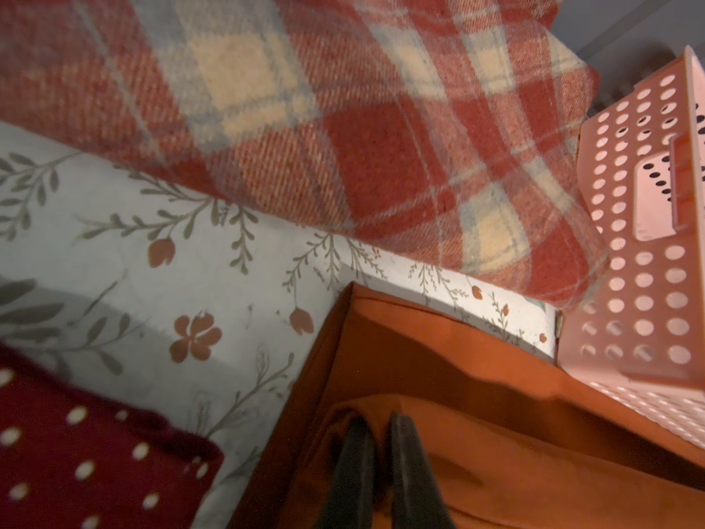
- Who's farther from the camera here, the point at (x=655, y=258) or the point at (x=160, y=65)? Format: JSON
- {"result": "point at (x=655, y=258)"}
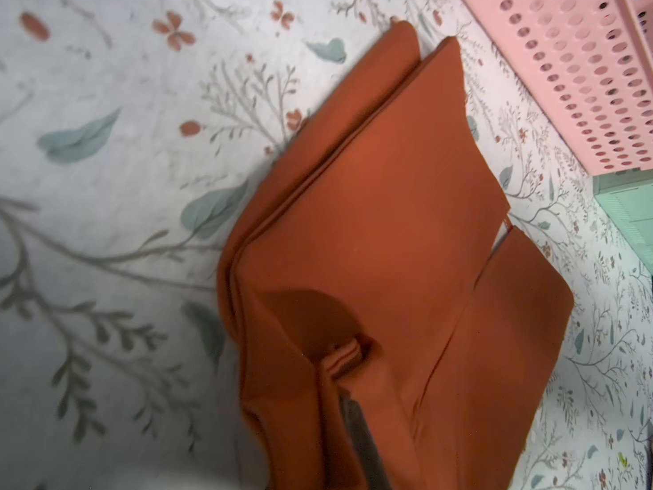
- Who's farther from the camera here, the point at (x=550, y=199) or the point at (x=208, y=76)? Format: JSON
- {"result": "point at (x=550, y=199)"}
